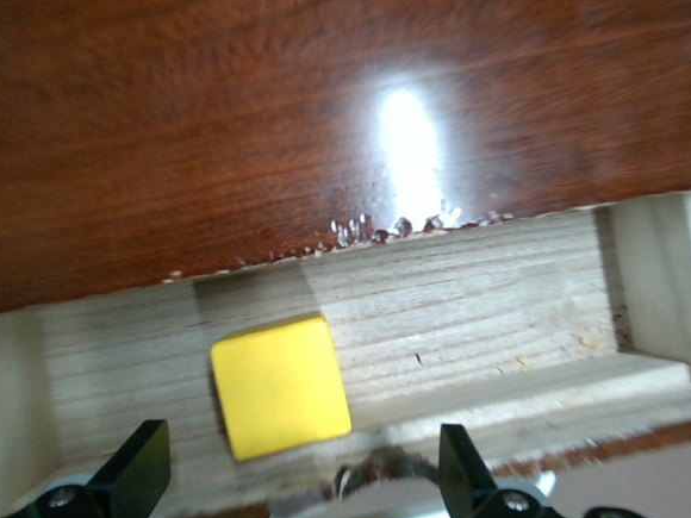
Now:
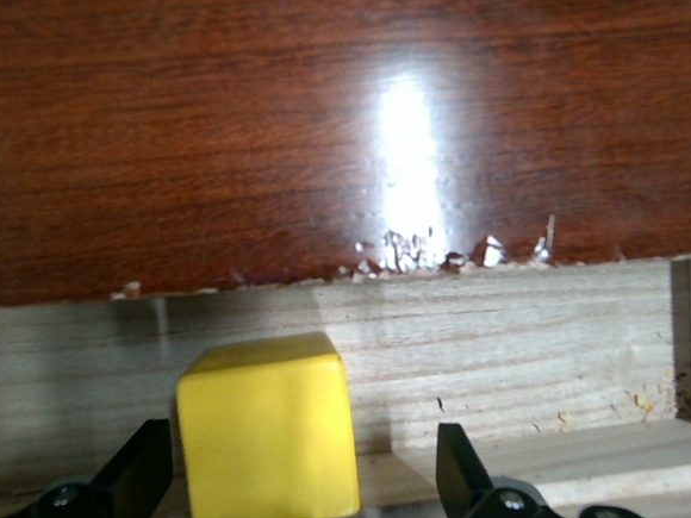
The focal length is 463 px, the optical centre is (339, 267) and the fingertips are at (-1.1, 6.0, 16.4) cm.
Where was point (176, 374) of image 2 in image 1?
[210, 348]
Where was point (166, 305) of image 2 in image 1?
[197, 303]
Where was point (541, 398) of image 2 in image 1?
[501, 346]
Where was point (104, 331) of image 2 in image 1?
[155, 326]
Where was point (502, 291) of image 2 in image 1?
[458, 263]
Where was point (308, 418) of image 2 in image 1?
[306, 365]
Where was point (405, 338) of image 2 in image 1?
[384, 309]
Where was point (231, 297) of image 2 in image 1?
[245, 289]
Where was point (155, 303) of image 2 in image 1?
[190, 299]
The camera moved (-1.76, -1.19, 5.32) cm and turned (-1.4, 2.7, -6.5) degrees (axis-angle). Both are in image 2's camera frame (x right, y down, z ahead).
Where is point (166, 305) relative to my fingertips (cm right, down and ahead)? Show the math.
In image 1: (197, 303)
Lens distortion: small
With the camera's turn undone = (197, 303) rotated by (1.4, -2.7, 6.5) degrees = (170, 274)
Shift in y = 274 − 305 = -31 px
Pixels from centre = 274 − 267 = 7 px
Depth = (focal length × move down − pixels from centre × move ahead) ÷ shift = (463 × (-1.19) − 7 × 5.32) ÷ (-31) = (-550.97 − 37.24) ÷ (-31) = -588.21 ÷ (-31) = 19.0 cm
Right of the camera = (x − centre x) × depth ÷ focal length = (166 − 339) × 19.0 ÷ 463 = -7.1 cm
Down from the camera = (y − centre y) × depth ÷ focal length = (305 − 267) × 19.0 ÷ 463 = 1.6 cm
From the fingertips = (right, down, depth) − fingertips = (-7.1, 1.6, 19.0) − (-1.1, 6.0, 16.4) = (-6.0, -4.4, 2.6) cm
If I closed now, would that point be between the fingertips? no
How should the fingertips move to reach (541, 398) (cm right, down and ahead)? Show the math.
In image 1: (501, 346)
Lens distortion: small
With the camera's turn undone = (501, 346) rotated by (1.4, -2.7, 6.5) degrees = (467, 350)
Shift in x = 467 − 541 = -74 px
Pixels from centre = 467 − 339 = 128 px
Depth = (focal length × move right − pixels from centre × move ahead) ÷ shift = (463 × (-1.76) − 128 × 5.32) ÷ (-74) = (-814.88 − 680.96) ÷ (-74) = -1495.84 ÷ (-74) = 20.2 cm
Right of the camera ≈ 9.0 cm
Down from the camera ≈ 5.8 cm
From the fingertips = (right, down, depth) − fingertips = (9.0, 5.8, 20.2) − (-1.1, 6.0, 16.4) = (10.1, -0.2, 3.8) cm
If I closed now, would that point be between the fingertips? no
